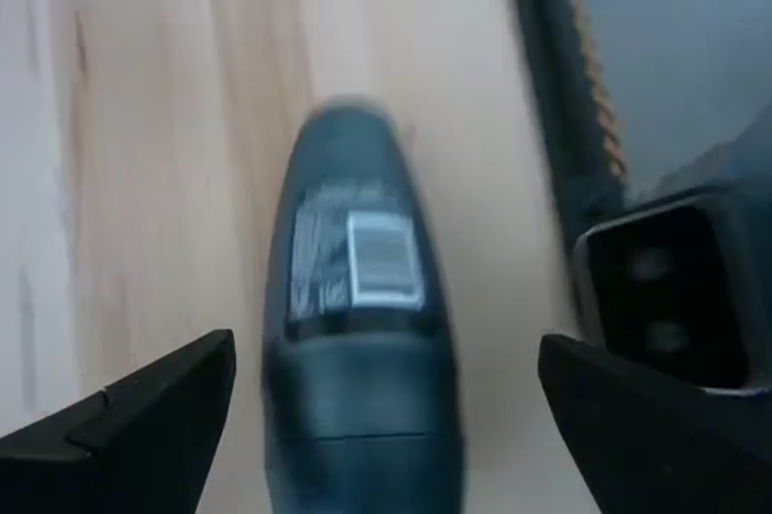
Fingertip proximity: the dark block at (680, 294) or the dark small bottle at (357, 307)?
dark small bottle
